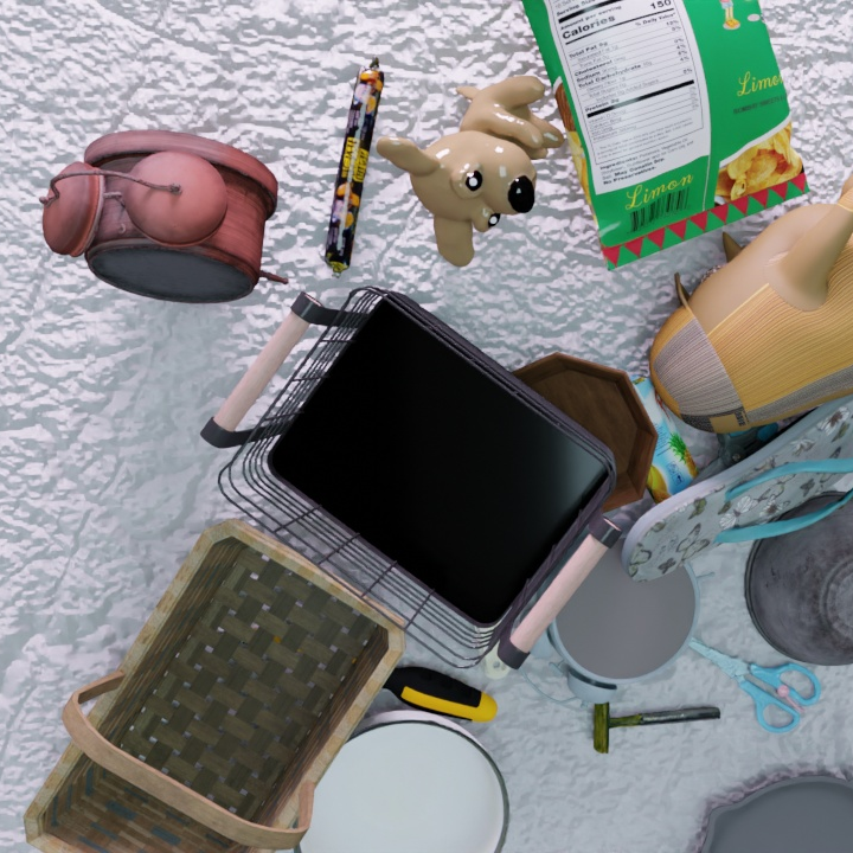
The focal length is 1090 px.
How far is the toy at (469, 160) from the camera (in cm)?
74.3
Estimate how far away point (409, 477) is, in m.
0.650
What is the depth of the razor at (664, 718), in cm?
86.6
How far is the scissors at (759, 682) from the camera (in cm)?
88.6
